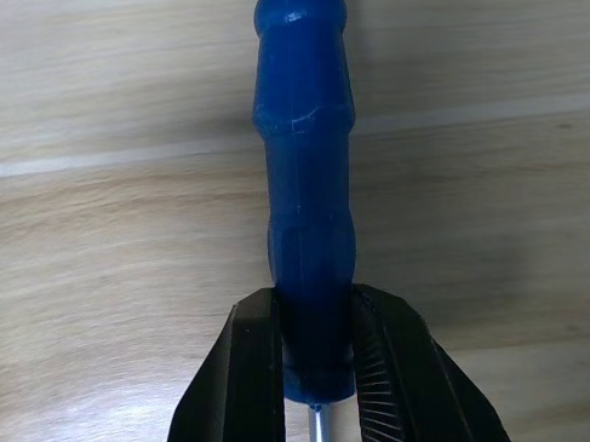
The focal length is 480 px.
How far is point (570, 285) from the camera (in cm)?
12.3
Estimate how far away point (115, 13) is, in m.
0.121
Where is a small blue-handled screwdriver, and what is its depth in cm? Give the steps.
Location: (304, 149)
Opposite edges: (268, 188), (348, 188)
Size in the image = 348 - 268 = 80 px
True size: about 1.6 cm
Depth = focal length * true size / size in the image = 480 * 1.6 / 80 = 9.6 cm
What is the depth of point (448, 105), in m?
0.121
